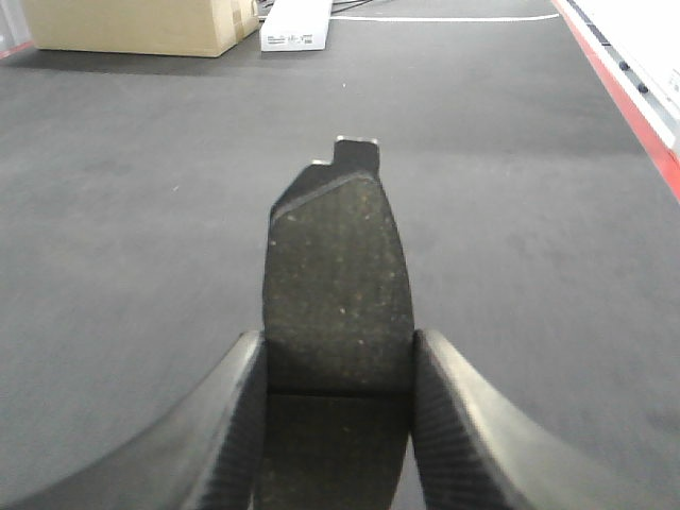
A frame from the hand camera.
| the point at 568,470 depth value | 7 cm |
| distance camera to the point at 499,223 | 59 cm |
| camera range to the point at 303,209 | 13 cm |
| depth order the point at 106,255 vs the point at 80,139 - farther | the point at 80,139 |
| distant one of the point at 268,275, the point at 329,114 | the point at 329,114 |
